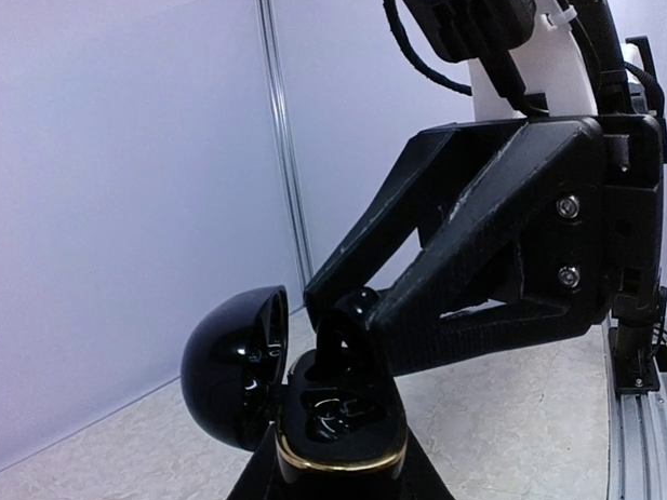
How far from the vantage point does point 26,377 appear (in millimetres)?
456

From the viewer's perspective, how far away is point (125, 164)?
0.625m

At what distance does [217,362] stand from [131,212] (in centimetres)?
66.5

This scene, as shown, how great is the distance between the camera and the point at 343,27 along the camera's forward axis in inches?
31.79

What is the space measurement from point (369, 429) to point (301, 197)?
959 mm

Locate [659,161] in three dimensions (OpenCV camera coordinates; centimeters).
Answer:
(9.8, -2.7, 8.3)

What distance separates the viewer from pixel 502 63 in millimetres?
106

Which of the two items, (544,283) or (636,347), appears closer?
(544,283)

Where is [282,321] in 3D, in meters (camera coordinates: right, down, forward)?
(-0.013, 0.018, 0.096)

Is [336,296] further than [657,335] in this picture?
No

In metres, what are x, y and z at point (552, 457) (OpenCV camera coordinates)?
(0.244, 0.231, 0.332)

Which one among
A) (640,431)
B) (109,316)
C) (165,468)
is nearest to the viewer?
(640,431)

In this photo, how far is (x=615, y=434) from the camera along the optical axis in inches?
12.83

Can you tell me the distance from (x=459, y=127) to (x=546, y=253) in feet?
0.167

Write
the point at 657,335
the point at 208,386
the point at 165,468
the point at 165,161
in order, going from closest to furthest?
1. the point at 208,386
2. the point at 165,468
3. the point at 657,335
4. the point at 165,161

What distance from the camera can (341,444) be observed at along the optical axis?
62mm

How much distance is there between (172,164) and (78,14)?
370 millimetres

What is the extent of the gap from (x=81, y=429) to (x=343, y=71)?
932 mm

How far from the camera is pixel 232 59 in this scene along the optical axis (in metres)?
0.831

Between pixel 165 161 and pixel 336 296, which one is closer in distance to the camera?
pixel 336 296

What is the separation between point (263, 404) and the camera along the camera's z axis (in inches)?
3.26

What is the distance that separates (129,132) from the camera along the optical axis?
2.059 ft

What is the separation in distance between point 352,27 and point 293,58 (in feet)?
0.616
